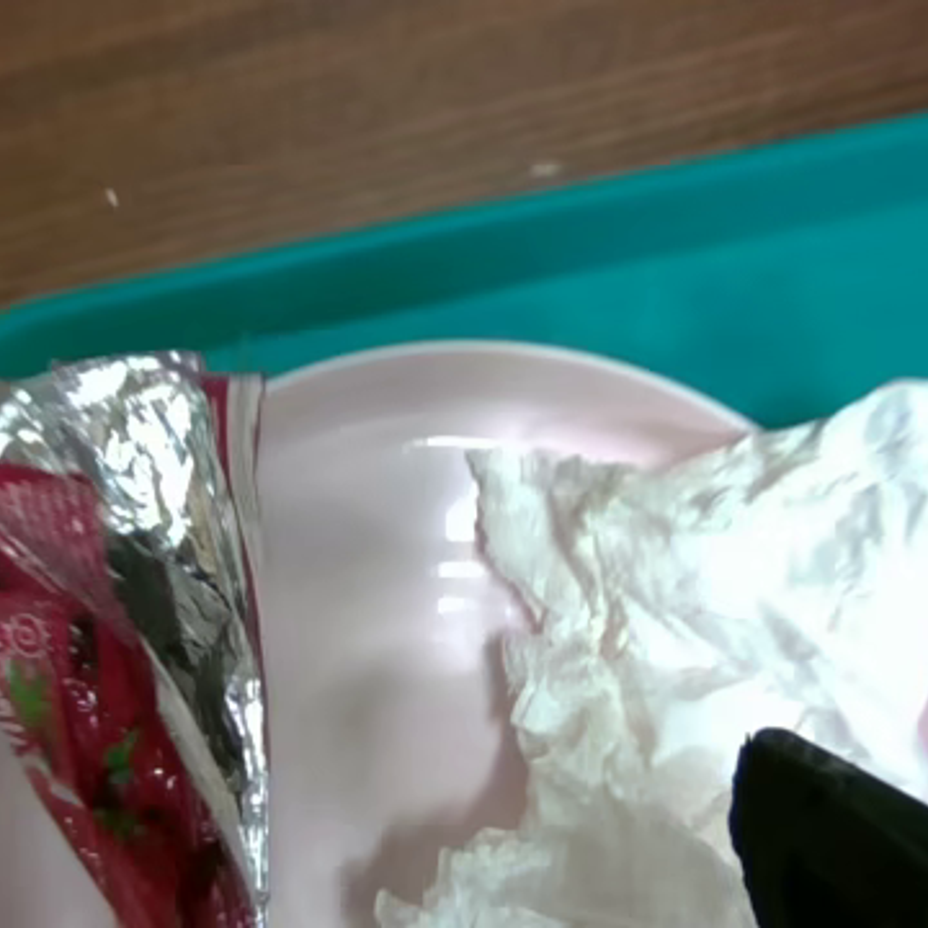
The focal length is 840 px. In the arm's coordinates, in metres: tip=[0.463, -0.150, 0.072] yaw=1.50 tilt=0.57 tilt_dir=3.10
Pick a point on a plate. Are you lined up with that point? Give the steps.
Plate: pixel (387, 619)
Spot straight below the gripper: (342, 683)
Gap right in the picture ≈ 0.009 m
Gap up in the picture ≈ 0.012 m
Picture right, in the arm's axes = (cos(yaw), sin(yaw)) = (cos(1.50), sin(1.50)) = (0.071, 0.997)
Picture up, in the arm's axes = (-sin(yaw), cos(yaw)) = (-0.997, 0.071)
Move = gap right * picture right + gap up * picture up = 0.009 * (0.071, 0.997) + 0.012 * (-0.997, 0.071) = (-0.011, 0.010) m
Target = tip + move = (0.463, -0.150) + (-0.011, 0.010) = (0.452, -0.140) m
Distance to move = sqrt((-0.011)^2 + 0.010^2) = 0.015 m
Lined up (within 0.02 m)? 0.015 < 0.02, so yes
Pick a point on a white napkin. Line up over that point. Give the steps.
White napkin: pixel (728, 578)
Spot straight below the gripper: (342, 683)
Gap right in the picture ≈ 0.065 m
Gap up in the picture ≈ 0.021 m
Picture right, in the arm's axes = (cos(yaw), sin(yaw)) = (cos(1.50), sin(1.50)) = (0.071, 0.997)
Picture up, in the arm's axes = (-sin(yaw), cos(yaw)) = (-0.997, 0.071)
Move = gap right * picture right + gap up * picture up = 0.065 * (0.071, 0.997) + 0.021 * (-0.997, 0.071) = (-0.016, 0.066) m
Target = tip + move = (0.463, -0.150) + (-0.016, 0.066) = (0.447, -0.084) m
Distance to move = sqrt((-0.016)^2 + 0.066^2) = 0.068 m
Lined up already (within 0.02 m)? 0.068 >= 0.02, so no
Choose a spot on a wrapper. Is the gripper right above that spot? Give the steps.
Wrapper: pixel (68, 475)
Spot straight below the gripper: (342, 683)
Gap right in the picture ≈ -0.040 m
Gap up in the picture ≈ 0.034 m
Picture right, in the arm's axes = (cos(yaw), sin(yaw)) = (cos(1.50), sin(1.50)) = (0.071, 0.997)
Picture up, in the arm's axes = (-sin(yaw), cos(yaw)) = (-0.997, 0.071)
Move = gap right * picture right + gap up * picture up = -0.040 * (0.071, 0.997) + 0.034 * (-0.997, 0.071) = (-0.037, -0.037) m
Target = tip + move = (0.463, -0.150) + (-0.037, -0.037) = (0.426, -0.187) m
Distance to move = sqrt((-0.037)^2 + (-0.037)^2) = 0.052 m
Lined up (within 0.02 m)? 0.052 >= 0.02, so no
